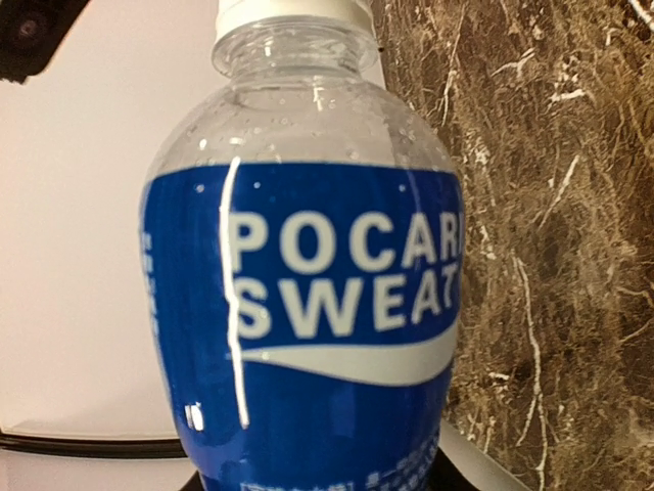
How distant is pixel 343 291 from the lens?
0.05 meters

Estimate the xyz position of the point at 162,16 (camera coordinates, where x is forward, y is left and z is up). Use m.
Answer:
(0.562, 0.319, 0.469)

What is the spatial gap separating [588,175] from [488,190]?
5.63 inches

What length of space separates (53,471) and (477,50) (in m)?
0.96

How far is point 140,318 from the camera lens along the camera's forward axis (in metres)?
0.56

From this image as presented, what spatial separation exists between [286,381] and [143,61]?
0.72 m

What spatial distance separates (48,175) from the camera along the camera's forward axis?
523 millimetres

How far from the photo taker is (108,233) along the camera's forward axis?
55.2 centimetres

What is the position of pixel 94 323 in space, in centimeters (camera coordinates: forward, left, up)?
(54.5, 41.4, -14.3)

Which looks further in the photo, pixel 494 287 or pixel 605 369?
pixel 494 287

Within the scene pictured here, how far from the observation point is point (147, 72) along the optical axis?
56.1 centimetres

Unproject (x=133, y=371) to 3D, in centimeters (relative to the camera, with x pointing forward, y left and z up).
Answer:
(56.0, 34.4, -23.2)

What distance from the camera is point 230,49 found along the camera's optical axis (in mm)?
63

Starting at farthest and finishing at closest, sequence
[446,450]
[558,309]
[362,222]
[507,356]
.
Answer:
1. [446,450]
2. [507,356]
3. [558,309]
4. [362,222]

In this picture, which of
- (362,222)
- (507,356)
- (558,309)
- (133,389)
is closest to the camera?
(362,222)

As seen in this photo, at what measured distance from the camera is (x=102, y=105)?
1.787 feet

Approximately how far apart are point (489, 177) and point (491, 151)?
2.9 centimetres

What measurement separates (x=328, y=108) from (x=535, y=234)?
1.051 feet

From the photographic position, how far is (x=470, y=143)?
386 millimetres

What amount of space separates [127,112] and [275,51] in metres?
0.64

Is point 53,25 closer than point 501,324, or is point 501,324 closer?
point 53,25

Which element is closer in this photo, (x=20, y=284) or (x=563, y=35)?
(x=563, y=35)

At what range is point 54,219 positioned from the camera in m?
0.53
